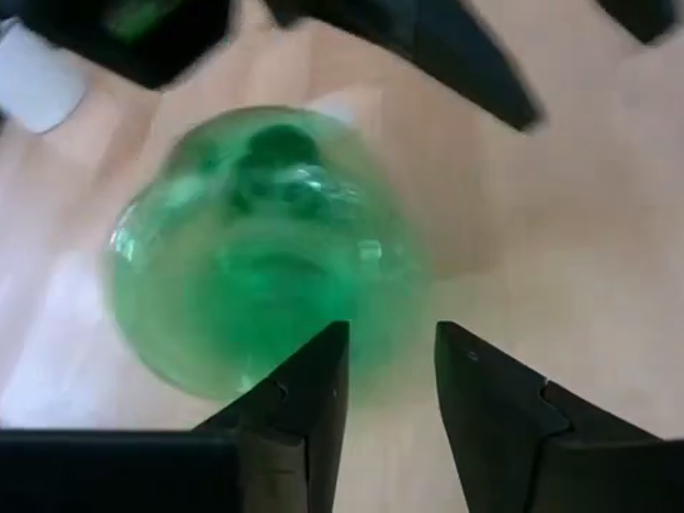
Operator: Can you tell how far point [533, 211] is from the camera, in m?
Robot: Somewhere near 0.168 m.
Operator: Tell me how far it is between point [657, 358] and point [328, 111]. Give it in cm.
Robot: Looks like 19.4 cm.
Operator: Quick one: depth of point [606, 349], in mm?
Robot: Maybe 135 mm.
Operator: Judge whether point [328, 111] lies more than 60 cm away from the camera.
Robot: no
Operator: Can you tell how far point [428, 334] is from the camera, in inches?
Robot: Roughly 6.4 in from the viewpoint.
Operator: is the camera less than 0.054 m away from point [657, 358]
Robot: no
